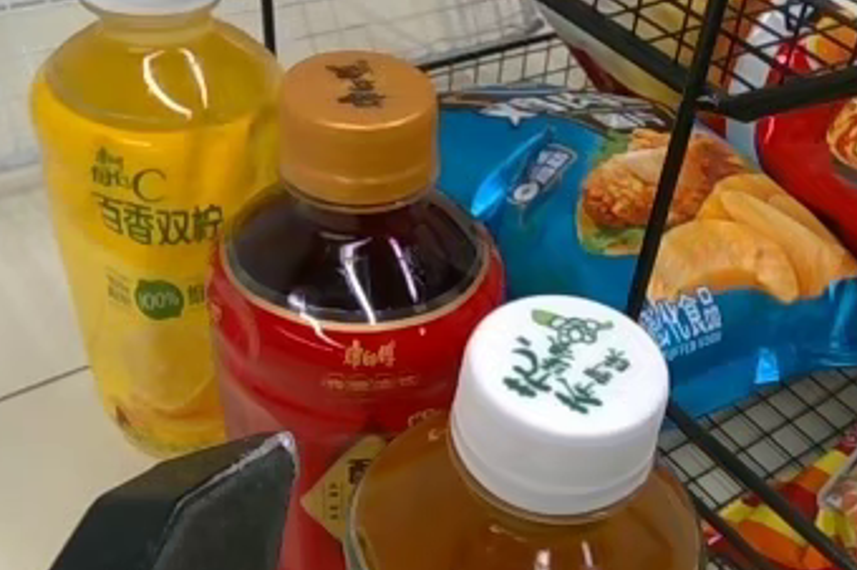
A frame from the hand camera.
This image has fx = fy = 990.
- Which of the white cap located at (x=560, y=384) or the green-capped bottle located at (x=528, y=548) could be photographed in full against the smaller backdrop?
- the white cap
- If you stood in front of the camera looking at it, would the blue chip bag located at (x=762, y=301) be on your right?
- no
